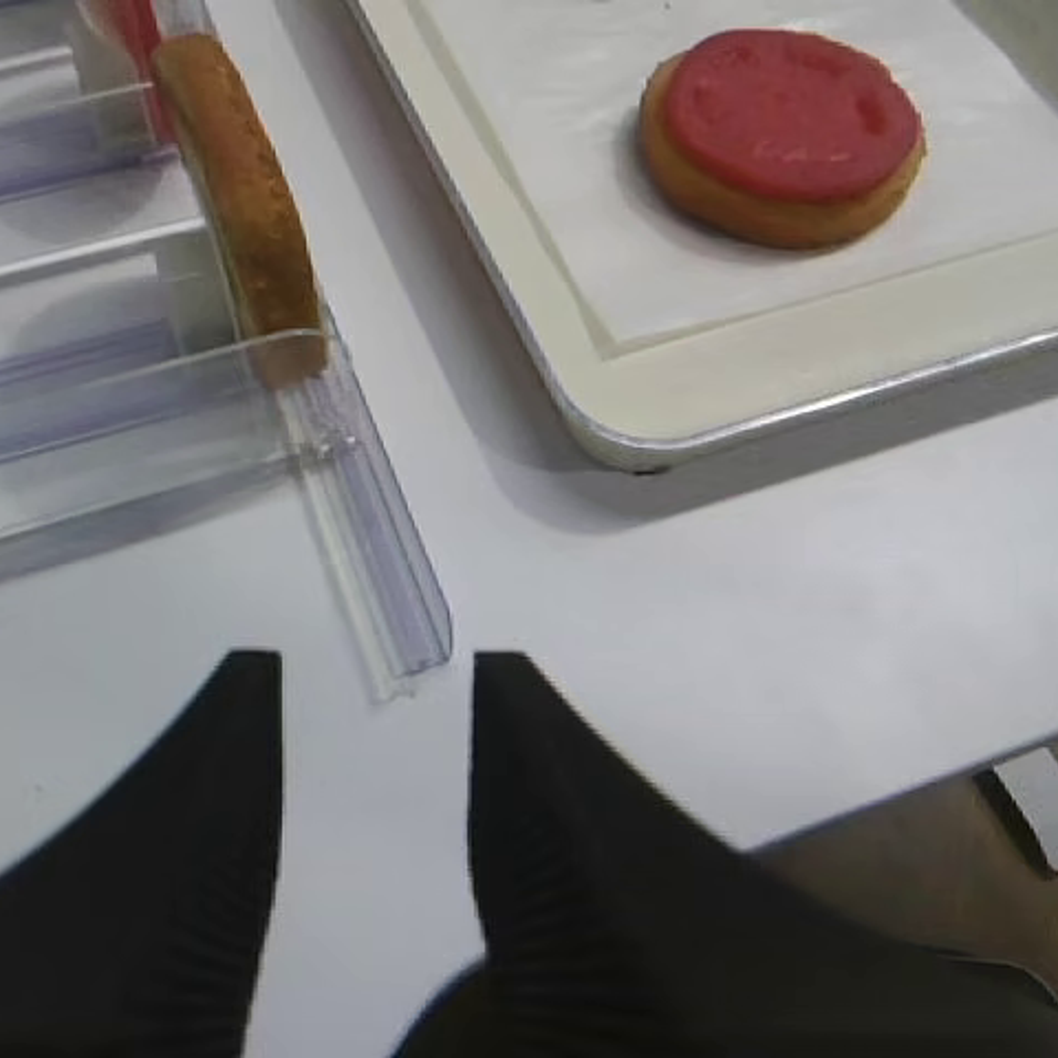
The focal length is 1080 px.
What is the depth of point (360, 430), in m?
0.336
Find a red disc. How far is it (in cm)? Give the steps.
Pixel: (792, 115)
Edge pixels: (667, 102), (919, 130)
Span in the image = √((919 − 667)² + (130 − 102)²) = 254 px
Physical span ≈ 8.3 cm
Depth = focal length × physical span / span in the image = 1080 × 8.3 / 254 = 35.3 cm
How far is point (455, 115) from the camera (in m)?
0.412
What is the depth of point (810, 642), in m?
0.297
